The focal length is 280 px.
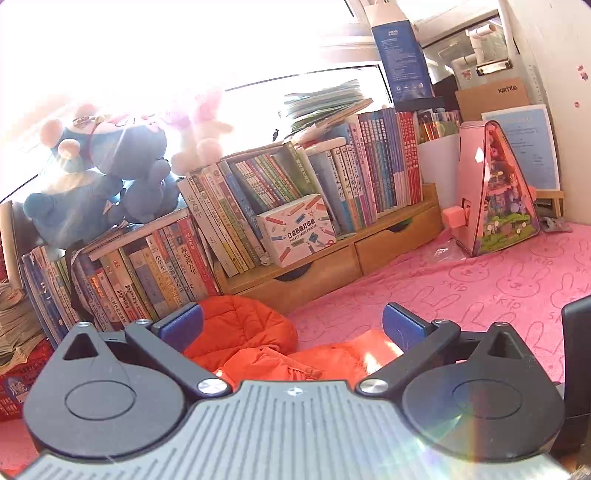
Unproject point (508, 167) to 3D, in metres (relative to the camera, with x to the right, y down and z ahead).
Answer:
(0.378, -0.127, 0.368)

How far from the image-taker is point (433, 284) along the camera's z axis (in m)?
0.412

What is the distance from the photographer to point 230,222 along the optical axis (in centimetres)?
49.9

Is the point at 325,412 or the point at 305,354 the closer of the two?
the point at 325,412

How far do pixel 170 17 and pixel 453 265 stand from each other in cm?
85.4

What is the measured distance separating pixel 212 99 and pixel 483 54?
2.019 feet

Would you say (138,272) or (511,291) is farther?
(138,272)

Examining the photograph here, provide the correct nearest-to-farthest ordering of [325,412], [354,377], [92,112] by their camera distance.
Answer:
[325,412] < [354,377] < [92,112]

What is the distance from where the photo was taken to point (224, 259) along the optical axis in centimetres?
50.5

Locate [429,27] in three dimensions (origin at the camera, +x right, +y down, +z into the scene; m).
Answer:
(0.353, -0.557, 0.498)

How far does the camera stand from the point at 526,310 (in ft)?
0.837

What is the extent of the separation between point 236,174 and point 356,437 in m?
0.495

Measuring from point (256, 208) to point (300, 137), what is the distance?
6.35 inches

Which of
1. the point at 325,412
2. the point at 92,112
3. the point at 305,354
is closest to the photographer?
the point at 325,412

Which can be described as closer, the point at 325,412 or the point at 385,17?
the point at 325,412

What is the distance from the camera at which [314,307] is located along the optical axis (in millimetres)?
470

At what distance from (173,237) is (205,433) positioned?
1.449ft

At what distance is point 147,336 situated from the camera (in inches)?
3.02

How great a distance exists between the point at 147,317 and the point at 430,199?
62.8 cm

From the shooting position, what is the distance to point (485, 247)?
416 mm

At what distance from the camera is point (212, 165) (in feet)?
1.562

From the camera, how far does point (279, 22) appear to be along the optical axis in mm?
556

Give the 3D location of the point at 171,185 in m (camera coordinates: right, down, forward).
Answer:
(-0.226, -0.099, 0.468)
